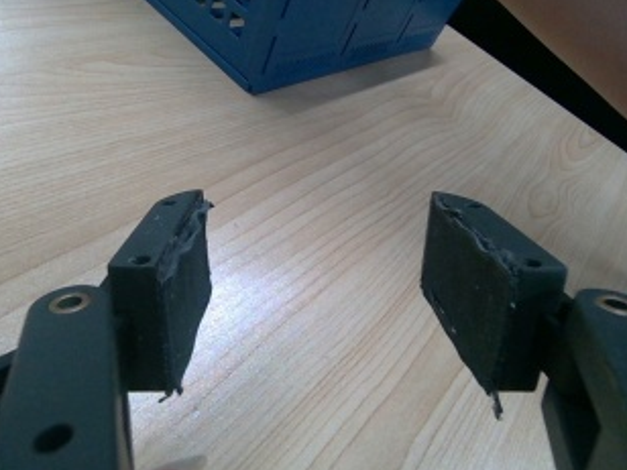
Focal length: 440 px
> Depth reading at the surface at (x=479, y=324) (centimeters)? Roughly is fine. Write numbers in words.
nine centimetres
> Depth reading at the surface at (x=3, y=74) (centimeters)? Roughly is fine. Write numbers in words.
twenty-one centimetres
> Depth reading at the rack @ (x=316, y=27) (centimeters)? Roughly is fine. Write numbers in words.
twenty-seven centimetres
